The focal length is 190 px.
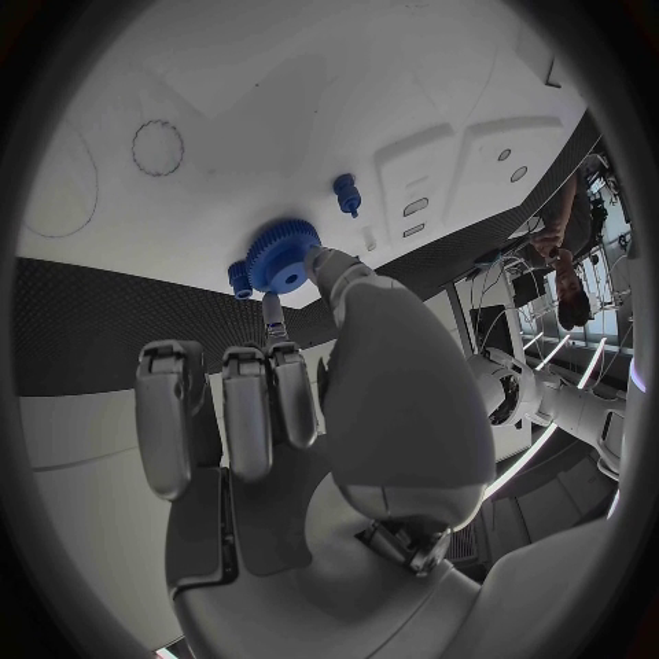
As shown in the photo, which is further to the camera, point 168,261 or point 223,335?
point 223,335

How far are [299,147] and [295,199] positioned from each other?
0.034 m

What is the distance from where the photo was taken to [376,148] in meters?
0.089

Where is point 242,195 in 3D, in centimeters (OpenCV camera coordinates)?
(-4.7, -6.2, 9.1)

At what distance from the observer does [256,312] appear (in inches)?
11.10

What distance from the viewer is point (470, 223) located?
0.197 metres

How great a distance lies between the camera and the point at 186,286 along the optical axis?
0.150m

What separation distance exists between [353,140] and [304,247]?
70mm

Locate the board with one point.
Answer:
[275, 96]

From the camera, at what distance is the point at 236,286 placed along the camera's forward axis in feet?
0.477

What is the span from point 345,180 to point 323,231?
0.170 ft

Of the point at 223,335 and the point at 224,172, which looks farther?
the point at 223,335

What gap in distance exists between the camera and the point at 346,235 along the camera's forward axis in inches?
6.62

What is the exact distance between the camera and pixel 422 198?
5.33 inches

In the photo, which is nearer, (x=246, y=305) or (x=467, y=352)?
(x=246, y=305)

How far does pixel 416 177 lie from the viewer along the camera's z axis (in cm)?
11.1

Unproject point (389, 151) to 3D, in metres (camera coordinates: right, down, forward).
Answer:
(0.041, -0.089, 0.092)

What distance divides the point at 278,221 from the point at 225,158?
0.058 m
